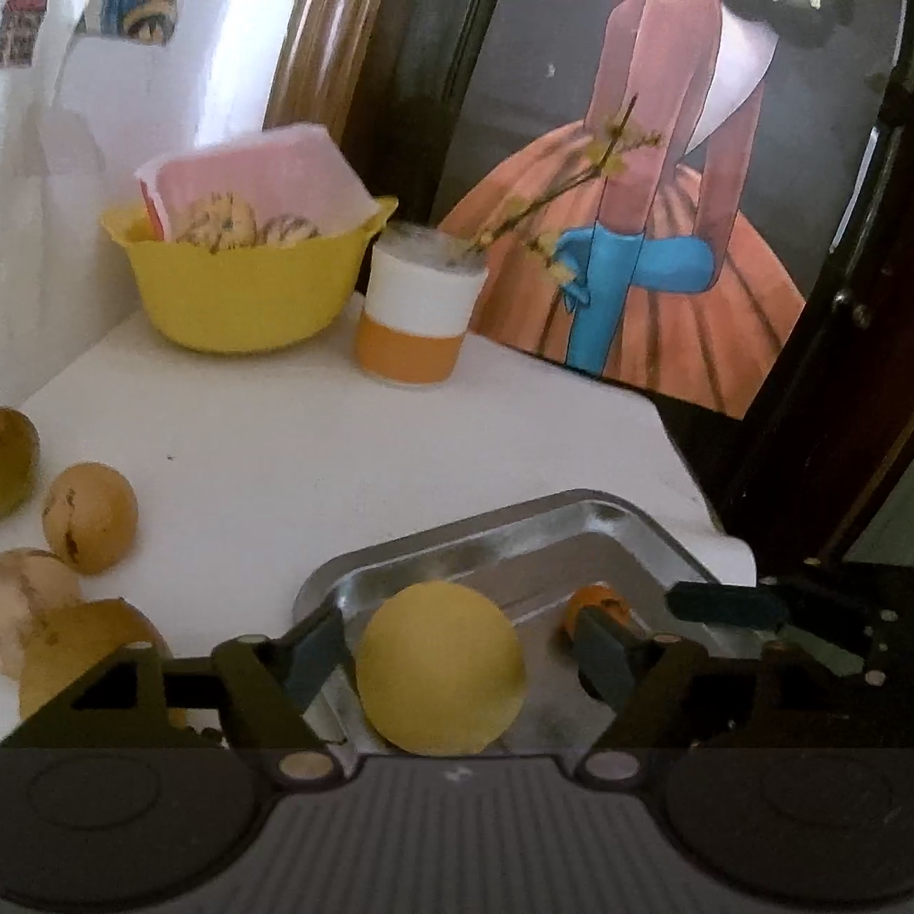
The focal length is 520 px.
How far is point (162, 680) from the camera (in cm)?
7.8
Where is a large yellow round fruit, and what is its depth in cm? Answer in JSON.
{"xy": [441, 667], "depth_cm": 14.7}
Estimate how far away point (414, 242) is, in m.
0.330
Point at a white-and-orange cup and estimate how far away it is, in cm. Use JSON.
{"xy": [416, 316], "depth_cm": 33.5}
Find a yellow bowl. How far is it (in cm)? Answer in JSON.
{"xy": [243, 280], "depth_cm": 27.7}
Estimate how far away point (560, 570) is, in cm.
25.8
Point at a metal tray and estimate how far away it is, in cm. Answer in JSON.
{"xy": [595, 520], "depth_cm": 28.8}
